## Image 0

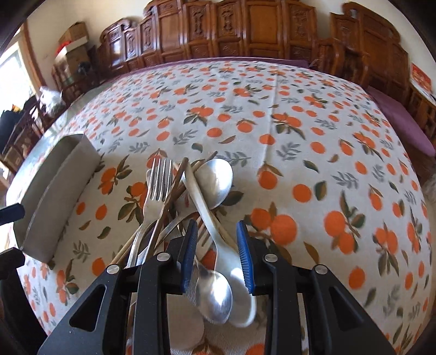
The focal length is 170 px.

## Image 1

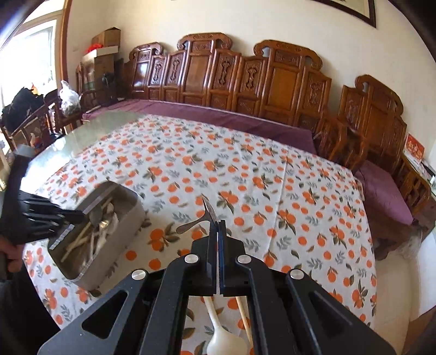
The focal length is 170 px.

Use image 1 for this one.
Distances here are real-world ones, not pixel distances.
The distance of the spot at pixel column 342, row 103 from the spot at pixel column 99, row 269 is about 58.0 inches.
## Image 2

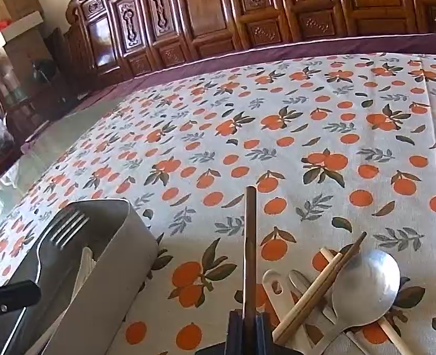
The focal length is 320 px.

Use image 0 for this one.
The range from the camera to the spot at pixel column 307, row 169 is 6.5 inches.
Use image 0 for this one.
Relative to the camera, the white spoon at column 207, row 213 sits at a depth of 5.4 inches.
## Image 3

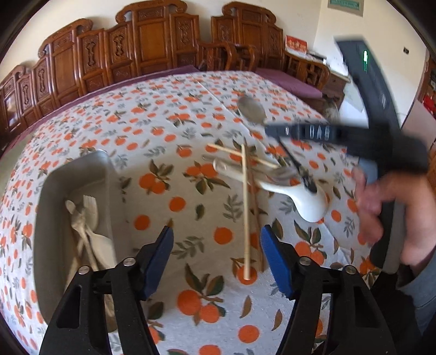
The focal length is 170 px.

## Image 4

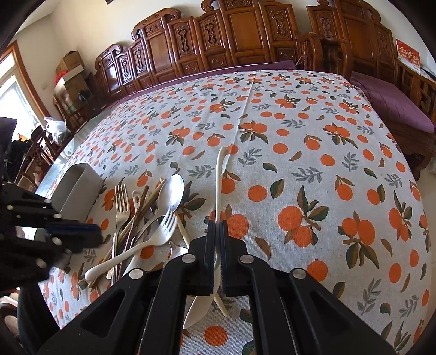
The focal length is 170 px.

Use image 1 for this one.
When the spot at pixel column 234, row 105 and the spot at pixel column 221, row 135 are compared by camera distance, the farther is the spot at pixel column 234, row 105.
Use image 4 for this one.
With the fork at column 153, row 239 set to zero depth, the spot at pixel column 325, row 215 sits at -1.3 inches.
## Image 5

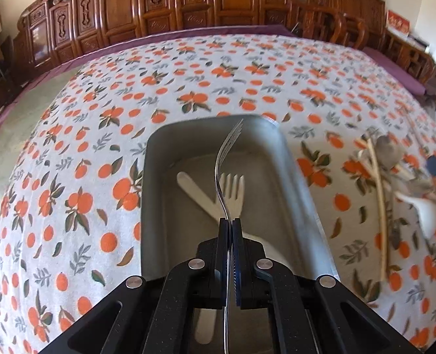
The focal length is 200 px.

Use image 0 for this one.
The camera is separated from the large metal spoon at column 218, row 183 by 5.7 inches.
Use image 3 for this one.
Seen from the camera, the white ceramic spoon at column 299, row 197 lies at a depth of 7.6 inches.
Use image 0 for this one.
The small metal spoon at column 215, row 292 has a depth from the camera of 3.9 inches.
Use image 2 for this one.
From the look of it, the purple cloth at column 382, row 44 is 35.3 inches from the camera.
